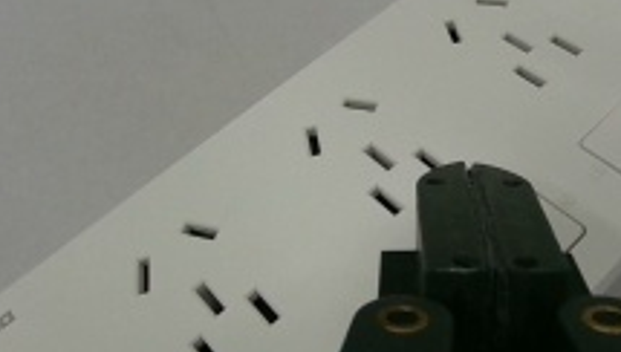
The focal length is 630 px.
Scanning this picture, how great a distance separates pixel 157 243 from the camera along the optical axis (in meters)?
0.132

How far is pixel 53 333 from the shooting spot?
0.127 metres

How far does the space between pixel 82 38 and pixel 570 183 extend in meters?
0.167

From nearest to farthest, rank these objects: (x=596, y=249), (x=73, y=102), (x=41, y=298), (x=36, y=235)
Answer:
(x=596, y=249)
(x=41, y=298)
(x=36, y=235)
(x=73, y=102)

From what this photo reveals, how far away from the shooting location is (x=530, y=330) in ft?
0.239

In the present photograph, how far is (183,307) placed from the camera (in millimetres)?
122

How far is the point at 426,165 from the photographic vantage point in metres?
0.129

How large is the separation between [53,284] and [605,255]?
10.6cm

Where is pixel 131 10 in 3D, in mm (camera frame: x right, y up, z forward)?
(-58, 55, 221)

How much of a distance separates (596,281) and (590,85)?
46 millimetres

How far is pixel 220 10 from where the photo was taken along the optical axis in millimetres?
211

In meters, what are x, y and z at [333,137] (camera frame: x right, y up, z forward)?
(0.005, 0.008, 0.137)

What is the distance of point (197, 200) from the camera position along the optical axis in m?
0.136

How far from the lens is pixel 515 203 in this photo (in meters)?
0.086

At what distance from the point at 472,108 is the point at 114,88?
11.6 cm

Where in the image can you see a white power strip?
(411, 163)

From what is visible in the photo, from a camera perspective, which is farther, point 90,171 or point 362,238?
point 90,171

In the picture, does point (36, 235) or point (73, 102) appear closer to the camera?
point (36, 235)
